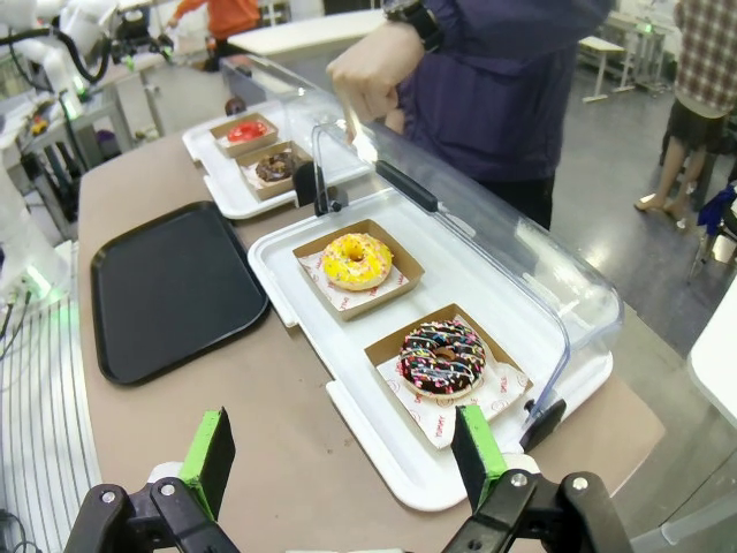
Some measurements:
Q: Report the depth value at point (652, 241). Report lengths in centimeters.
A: Approximately 162 cm.
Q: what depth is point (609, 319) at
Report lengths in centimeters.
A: Approximately 32 cm.
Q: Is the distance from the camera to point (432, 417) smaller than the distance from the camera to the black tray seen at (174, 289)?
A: yes
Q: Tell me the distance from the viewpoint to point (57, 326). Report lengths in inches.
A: Its depth is about 27 in.
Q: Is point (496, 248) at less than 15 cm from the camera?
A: no
